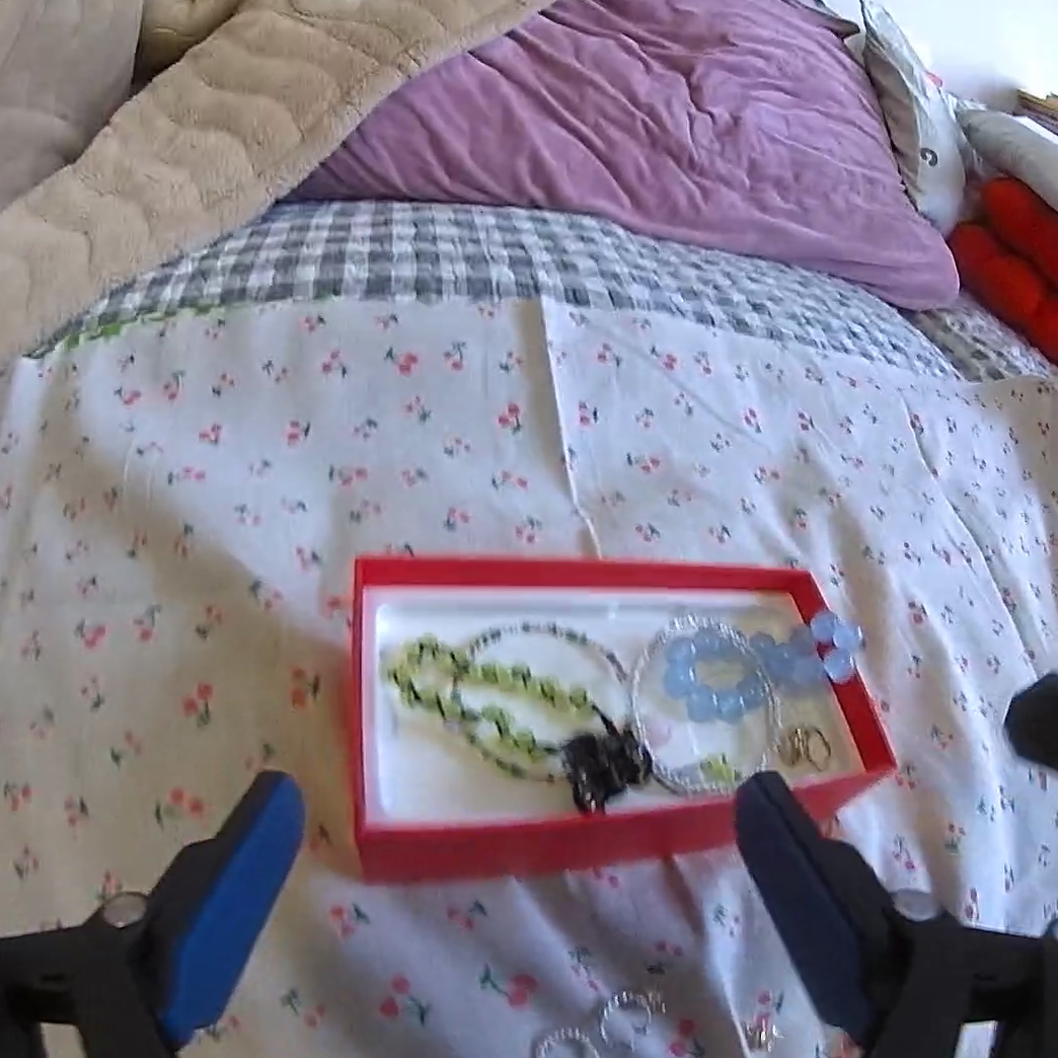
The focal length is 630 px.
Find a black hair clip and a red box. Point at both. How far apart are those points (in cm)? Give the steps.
Black hair clip: at (604, 766), depth ≈ 16.9 cm
Red box: at (612, 840), depth ≈ 17.6 cm
Gap across the image ≈ 2.5 cm
Depth gap = 17.6 − 16.9 = 0.7 cm
Total distance = √(gap across the image² + depth gap²) = √(2.5² + 0.7²) = 2.6 cm
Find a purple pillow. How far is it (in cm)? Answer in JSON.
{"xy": [643, 130], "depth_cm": 46.0}
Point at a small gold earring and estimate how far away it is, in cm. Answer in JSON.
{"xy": [763, 1033], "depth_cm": 17.4}
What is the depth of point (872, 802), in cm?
23.6
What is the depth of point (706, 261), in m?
0.470
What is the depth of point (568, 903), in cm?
19.7
